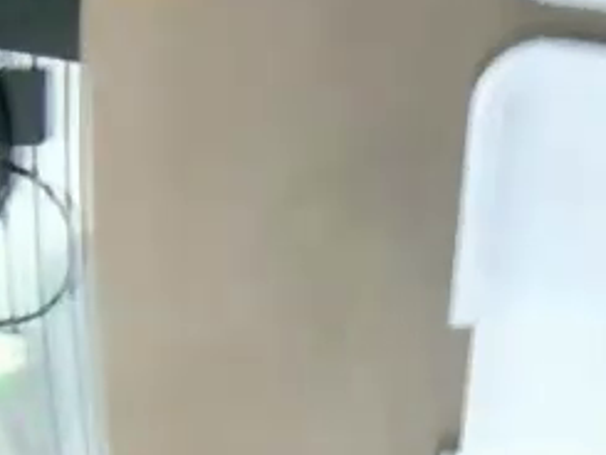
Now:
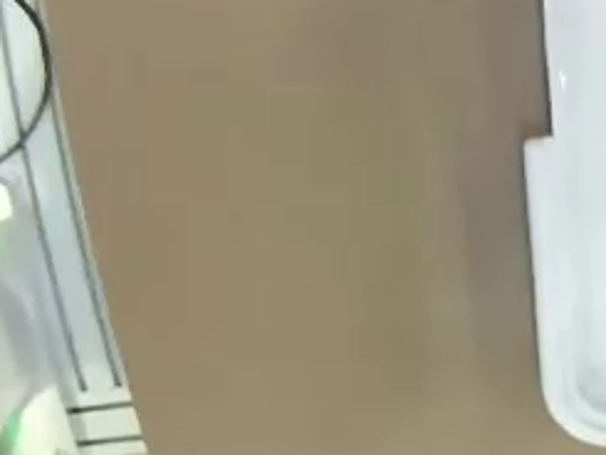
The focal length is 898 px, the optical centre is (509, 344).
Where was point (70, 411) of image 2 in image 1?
out of view
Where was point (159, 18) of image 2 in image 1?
[177, 308]
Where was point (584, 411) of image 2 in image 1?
out of view
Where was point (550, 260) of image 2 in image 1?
out of view
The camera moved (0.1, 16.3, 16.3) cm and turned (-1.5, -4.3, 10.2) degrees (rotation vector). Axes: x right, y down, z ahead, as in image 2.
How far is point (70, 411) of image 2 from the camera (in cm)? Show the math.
Same point in image 1: out of view, so can't triangulate
Depth ~ 65.3 cm
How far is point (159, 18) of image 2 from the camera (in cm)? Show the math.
Same point in image 1: (177, 308)
Lens distortion: too large to triangulate
Depth ~ 41.3 cm
